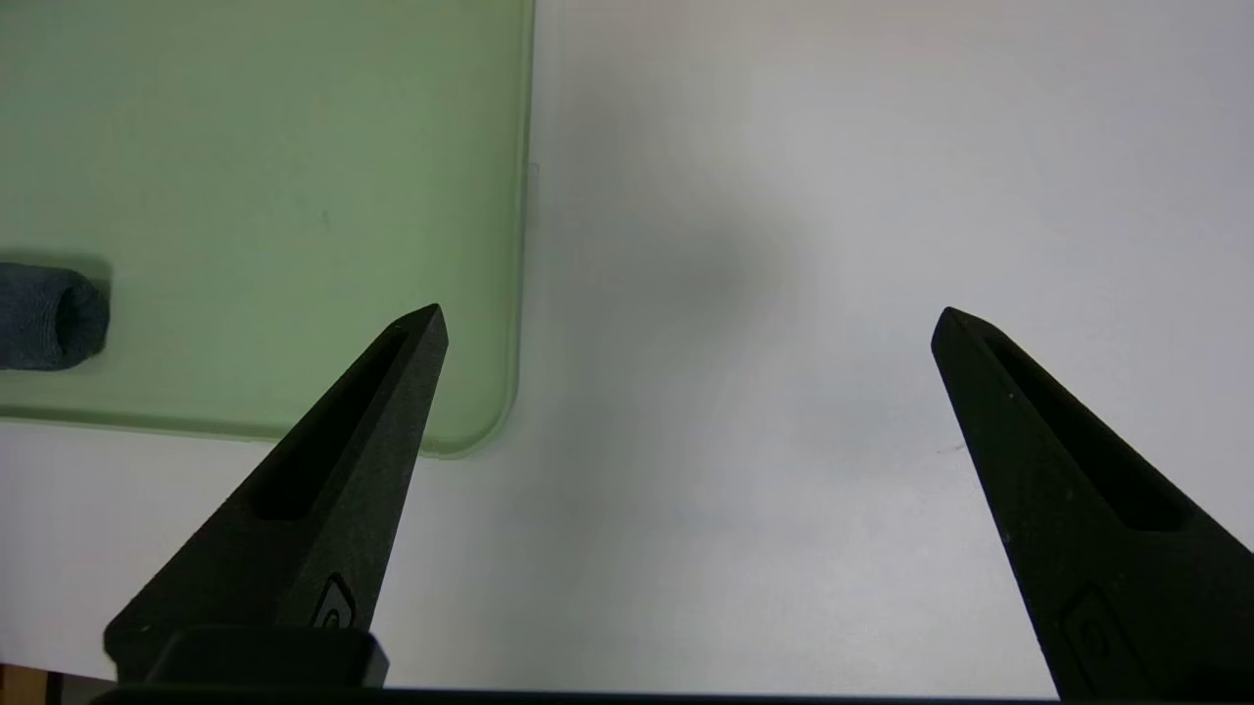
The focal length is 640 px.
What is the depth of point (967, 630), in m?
0.266
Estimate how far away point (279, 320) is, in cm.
32.6
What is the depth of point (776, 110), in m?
0.284
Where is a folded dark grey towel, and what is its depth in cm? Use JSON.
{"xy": [45, 317], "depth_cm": 30.7}
